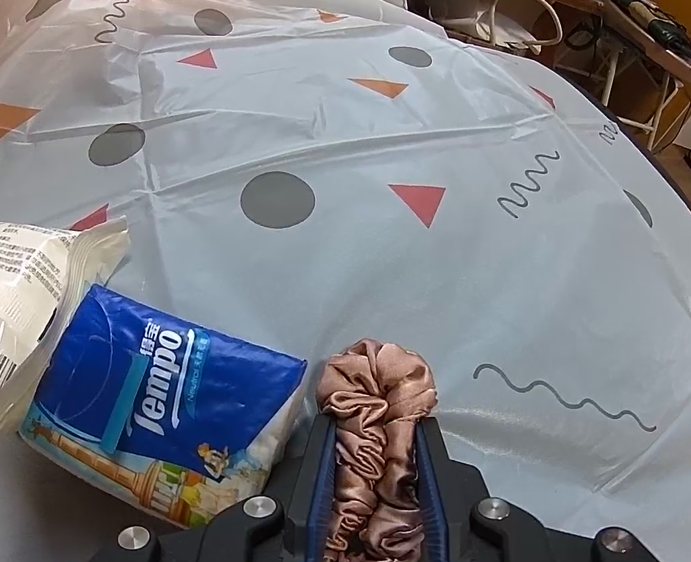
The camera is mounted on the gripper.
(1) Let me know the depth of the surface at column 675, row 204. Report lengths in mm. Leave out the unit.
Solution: 234
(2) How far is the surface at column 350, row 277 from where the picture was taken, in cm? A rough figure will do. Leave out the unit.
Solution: 16
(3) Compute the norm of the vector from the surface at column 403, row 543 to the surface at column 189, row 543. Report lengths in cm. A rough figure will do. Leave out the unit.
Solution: 6
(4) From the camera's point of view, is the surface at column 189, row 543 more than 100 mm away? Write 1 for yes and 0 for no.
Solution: 0
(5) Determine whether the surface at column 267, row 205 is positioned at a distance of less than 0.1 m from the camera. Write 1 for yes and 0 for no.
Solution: 0
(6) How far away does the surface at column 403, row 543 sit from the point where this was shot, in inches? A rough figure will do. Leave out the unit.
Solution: 4
